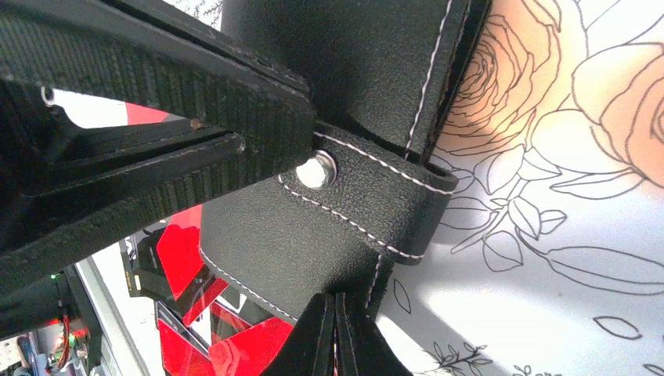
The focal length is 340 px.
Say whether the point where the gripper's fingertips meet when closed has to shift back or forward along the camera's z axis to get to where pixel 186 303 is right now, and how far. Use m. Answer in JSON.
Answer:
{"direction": "forward", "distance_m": 0.095}

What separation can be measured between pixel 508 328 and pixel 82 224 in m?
0.092

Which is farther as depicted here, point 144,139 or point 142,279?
point 142,279

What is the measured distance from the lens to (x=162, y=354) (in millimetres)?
222

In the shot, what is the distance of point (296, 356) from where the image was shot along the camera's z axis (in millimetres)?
60

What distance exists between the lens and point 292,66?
0.286 ft

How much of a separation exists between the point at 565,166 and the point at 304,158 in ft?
0.175

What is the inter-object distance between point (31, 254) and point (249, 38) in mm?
72

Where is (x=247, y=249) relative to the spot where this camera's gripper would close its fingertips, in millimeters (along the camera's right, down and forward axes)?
(-29, -16, 10)

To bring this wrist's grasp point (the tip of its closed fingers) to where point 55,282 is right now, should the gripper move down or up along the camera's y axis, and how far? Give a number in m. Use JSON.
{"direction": "down", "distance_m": 0.066}

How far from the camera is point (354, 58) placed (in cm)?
7.6

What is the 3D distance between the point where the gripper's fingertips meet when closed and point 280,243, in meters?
0.026

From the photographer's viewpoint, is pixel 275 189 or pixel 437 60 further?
pixel 275 189

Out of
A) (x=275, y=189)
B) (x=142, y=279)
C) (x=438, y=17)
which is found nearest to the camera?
(x=438, y=17)

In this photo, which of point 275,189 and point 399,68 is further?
point 275,189

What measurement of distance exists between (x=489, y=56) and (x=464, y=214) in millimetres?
36

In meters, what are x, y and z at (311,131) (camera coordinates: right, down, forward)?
(-0.005, -0.012, 0.070)

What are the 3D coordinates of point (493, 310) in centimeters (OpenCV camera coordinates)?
(3.8, 2.8, 7.9)

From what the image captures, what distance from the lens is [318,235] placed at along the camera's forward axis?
90mm

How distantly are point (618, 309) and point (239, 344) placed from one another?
138mm

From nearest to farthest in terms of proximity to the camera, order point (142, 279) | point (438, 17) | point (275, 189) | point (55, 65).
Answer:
point (55, 65)
point (438, 17)
point (275, 189)
point (142, 279)

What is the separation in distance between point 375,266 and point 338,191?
0.022 m

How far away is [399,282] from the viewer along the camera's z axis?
0.313 feet

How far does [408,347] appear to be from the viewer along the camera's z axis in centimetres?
9.6

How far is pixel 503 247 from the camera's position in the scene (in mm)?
76

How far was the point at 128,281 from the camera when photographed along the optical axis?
0.261 metres

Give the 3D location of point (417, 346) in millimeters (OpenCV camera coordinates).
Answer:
(24, 44, 94)
